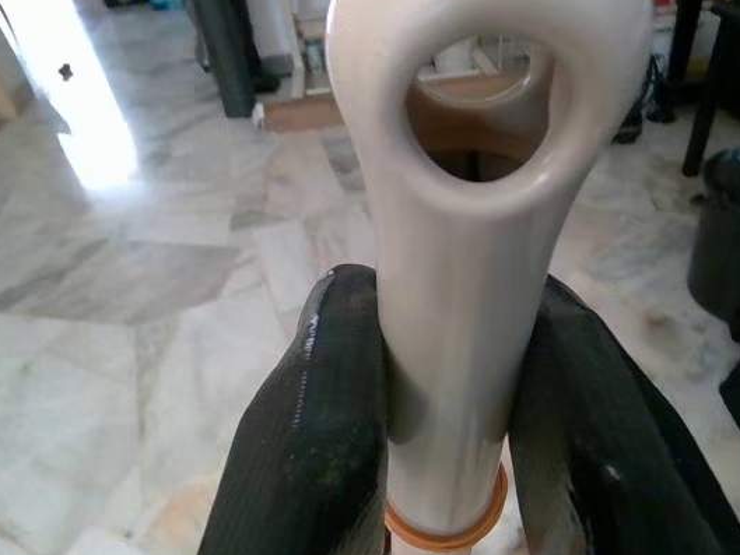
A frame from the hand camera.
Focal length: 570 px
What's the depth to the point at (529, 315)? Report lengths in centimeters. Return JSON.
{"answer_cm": 7.2}
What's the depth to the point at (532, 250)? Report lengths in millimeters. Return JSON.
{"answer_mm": 66}
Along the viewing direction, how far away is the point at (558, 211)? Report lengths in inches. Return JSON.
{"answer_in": 2.7}
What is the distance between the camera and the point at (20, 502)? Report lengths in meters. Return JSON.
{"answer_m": 1.009}
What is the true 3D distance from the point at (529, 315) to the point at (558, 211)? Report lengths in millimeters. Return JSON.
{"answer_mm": 14}
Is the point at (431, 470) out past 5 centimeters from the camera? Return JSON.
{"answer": true}
